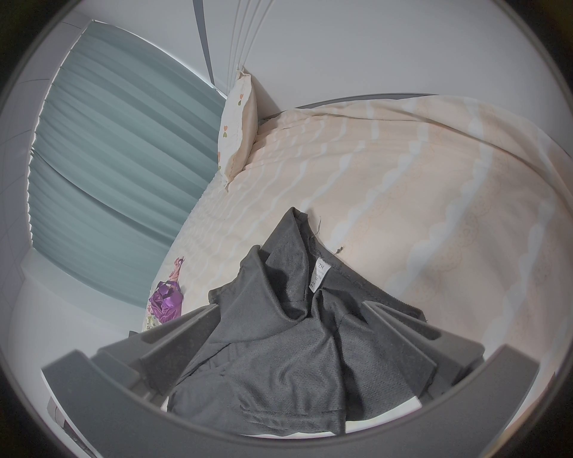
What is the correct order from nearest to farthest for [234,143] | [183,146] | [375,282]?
1. [375,282]
2. [234,143]
3. [183,146]

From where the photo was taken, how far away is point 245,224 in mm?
315

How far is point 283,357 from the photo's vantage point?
0.115m

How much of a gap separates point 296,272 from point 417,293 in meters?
0.111

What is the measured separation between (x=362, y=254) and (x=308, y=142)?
0.899 ft

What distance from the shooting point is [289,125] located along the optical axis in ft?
1.390

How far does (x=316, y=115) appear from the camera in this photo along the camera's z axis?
0.324 metres

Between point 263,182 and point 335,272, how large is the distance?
0.933 ft

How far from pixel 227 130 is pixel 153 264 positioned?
1912 mm

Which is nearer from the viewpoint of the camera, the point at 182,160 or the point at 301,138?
the point at 301,138

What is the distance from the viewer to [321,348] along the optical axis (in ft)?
0.328

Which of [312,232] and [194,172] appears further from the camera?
[194,172]

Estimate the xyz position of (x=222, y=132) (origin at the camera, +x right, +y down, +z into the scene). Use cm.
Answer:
(-23.7, -36.3, 49.6)

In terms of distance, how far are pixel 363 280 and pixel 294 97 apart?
0.485 m

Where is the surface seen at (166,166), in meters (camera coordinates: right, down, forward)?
(-1.127, -0.591, 1.171)

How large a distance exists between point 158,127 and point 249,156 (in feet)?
4.022

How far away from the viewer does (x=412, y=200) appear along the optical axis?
0.115 metres

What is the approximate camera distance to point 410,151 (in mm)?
132

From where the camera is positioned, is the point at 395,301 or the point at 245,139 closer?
the point at 395,301

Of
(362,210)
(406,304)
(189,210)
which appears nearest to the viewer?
(406,304)

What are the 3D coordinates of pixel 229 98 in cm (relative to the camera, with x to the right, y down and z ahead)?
(-20.4, -47.9, 44.1)

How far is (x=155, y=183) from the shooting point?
1193 millimetres

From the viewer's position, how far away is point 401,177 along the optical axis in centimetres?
13.2
